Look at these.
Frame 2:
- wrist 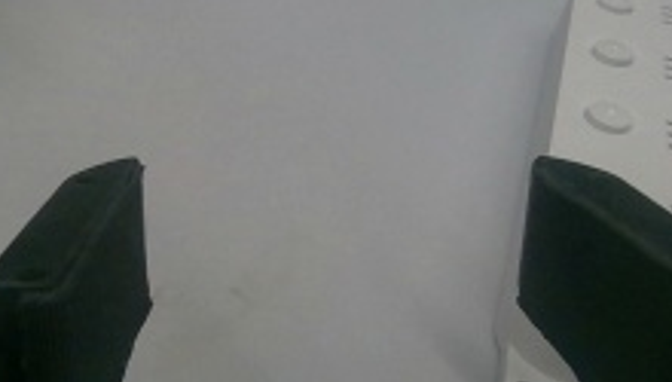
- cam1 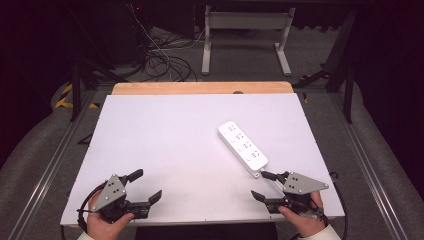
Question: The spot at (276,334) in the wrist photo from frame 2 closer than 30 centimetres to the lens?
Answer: Yes

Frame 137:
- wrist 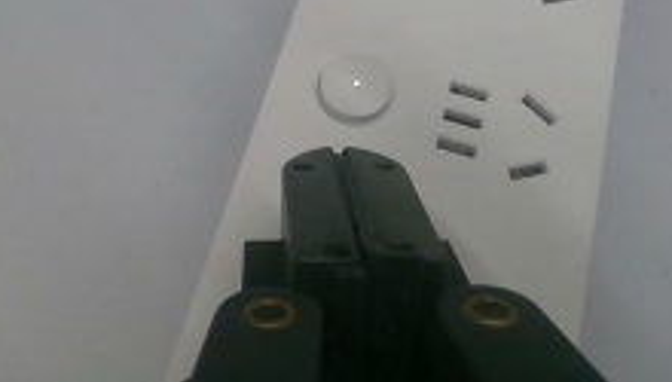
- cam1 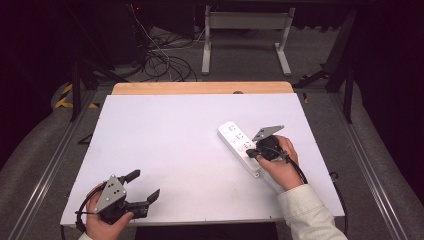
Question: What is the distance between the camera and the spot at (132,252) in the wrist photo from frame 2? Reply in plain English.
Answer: The estimated depth of the spot at (132,252) in the wrist photo from frame 2 from the camera is 9.0 centimetres.

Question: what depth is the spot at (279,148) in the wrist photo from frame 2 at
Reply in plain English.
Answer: The camera's distance to the spot at (279,148) in the wrist photo from frame 2 comes out to 23.9 centimetres.

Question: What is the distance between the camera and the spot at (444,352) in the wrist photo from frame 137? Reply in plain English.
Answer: The camera is separated from the spot at (444,352) in the wrist photo from frame 137 by 7.1 centimetres.

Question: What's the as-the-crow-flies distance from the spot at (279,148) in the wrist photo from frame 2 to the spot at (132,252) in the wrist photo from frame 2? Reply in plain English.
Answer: In the real scene, the spot at (279,148) in the wrist photo from frame 2 and the spot at (132,252) in the wrist photo from frame 2 are separated by 15.1 centimetres, point to point.

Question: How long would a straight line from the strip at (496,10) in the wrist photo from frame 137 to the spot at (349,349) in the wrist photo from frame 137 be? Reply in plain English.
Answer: Measured point to point, the strip at (496,10) in the wrist photo from frame 137 and the spot at (349,349) in the wrist photo from frame 137 are 8.8 centimetres apart.

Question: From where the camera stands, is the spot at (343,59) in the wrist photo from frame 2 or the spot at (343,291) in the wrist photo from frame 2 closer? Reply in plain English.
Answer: Of the two, the spot at (343,59) in the wrist photo from frame 2 and the spot at (343,291) in the wrist photo from frame 2, the one nearest the camera is the spot at (343,291) in the wrist photo from frame 2.

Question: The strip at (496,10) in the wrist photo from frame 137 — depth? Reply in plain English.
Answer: Seen from the camera, the strip at (496,10) in the wrist photo from frame 137 lies at a depth of 13.8 centimetres.

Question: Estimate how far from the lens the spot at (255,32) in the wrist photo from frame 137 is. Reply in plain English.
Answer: The spot at (255,32) in the wrist photo from frame 137 sits 16.6 centimetres from the camera.

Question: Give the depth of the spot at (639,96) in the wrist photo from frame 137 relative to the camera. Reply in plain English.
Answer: The picture puts the spot at (639,96) in the wrist photo from frame 137 at a depth of 17.3 centimetres.

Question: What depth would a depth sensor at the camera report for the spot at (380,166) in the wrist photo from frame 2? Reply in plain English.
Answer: By my estimate, the spot at (380,166) in the wrist photo from frame 2 is 23.8 centimetres from the camera.

